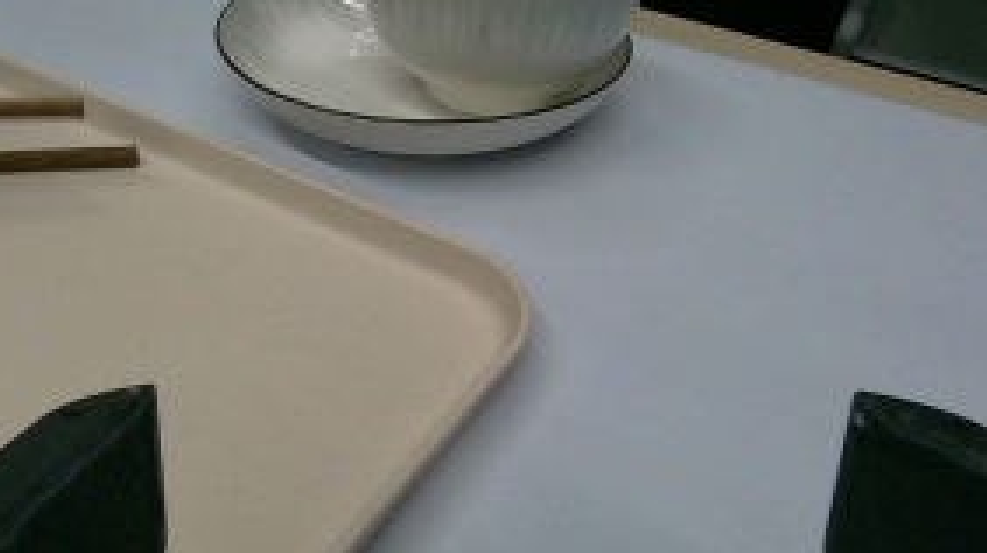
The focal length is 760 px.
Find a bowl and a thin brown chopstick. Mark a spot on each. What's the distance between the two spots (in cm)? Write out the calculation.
Bowl: pixel (498, 15), depth ≈ 26.4 cm
Thin brown chopstick: pixel (113, 155), depth ≈ 29.2 cm
Offset across the image ≈ 15.1 cm
Depth offset = 29.2 − 26.4 = 2.8 cm
Total distance = √(offset across the image² + depth offset²) = √(15.1² + 2.8²) = 15.4 cm
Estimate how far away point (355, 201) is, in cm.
26.3
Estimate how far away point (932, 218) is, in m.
0.28
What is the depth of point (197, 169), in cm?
29.2
